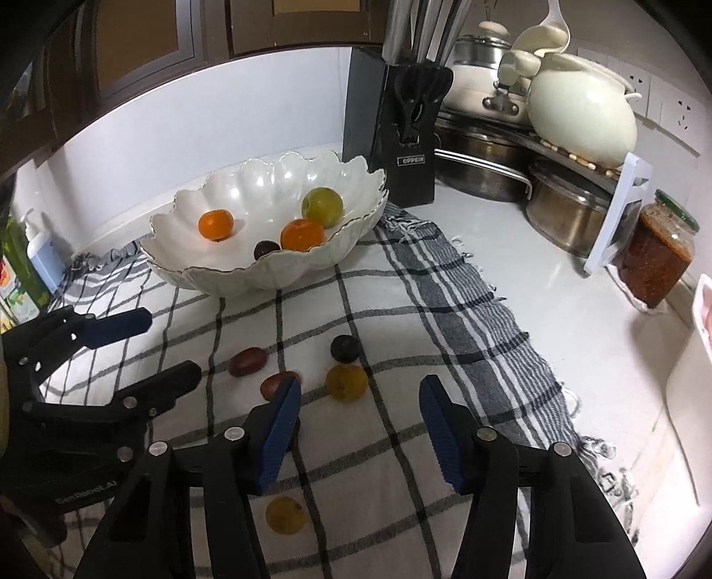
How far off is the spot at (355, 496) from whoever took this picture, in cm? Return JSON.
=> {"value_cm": 13.4}
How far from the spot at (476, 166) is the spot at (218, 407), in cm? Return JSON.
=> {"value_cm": 41.6}
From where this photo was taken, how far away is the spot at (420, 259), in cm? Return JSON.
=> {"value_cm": 28.0}
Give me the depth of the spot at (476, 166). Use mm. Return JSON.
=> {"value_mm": 330}
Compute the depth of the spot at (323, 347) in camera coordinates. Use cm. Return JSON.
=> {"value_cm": 20.9}
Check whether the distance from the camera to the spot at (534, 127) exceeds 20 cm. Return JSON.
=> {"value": true}
